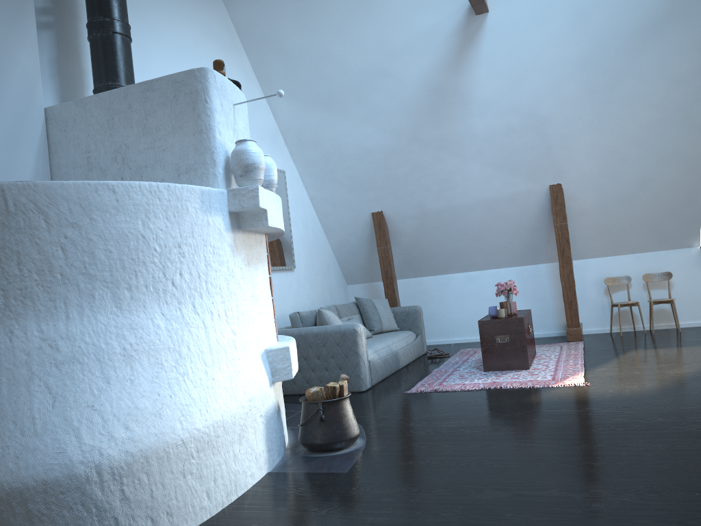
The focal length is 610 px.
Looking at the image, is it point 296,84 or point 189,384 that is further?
point 296,84

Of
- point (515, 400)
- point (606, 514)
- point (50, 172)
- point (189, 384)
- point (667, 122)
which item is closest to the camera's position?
point (606, 514)

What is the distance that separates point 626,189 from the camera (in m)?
6.98

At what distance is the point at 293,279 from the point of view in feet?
23.8

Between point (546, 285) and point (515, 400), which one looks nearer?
point (515, 400)

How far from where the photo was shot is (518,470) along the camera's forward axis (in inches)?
115

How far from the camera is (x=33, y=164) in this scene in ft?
12.2

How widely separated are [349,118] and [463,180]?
1560mm

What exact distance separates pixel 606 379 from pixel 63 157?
426cm

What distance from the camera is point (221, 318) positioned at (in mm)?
3224

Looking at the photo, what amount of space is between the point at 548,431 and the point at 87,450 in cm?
249

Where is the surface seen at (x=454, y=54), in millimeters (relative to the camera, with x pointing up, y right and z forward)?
(2179, 1091, 6345)

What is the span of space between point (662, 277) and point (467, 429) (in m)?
4.73

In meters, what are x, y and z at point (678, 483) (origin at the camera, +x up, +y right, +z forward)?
(-0.93, 1.38, 2.55)

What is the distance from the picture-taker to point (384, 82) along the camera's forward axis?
264 inches

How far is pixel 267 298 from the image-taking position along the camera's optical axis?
3.83 meters

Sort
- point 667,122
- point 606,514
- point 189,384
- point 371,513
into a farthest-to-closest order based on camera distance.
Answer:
point 667,122, point 189,384, point 371,513, point 606,514

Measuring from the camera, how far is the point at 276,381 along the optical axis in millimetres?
3647

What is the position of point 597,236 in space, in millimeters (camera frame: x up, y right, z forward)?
(325, 3040, 7477)

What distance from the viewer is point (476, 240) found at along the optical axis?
7881 mm

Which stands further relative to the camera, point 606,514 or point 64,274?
point 64,274

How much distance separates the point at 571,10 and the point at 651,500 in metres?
4.90

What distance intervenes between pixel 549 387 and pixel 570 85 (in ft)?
10.9
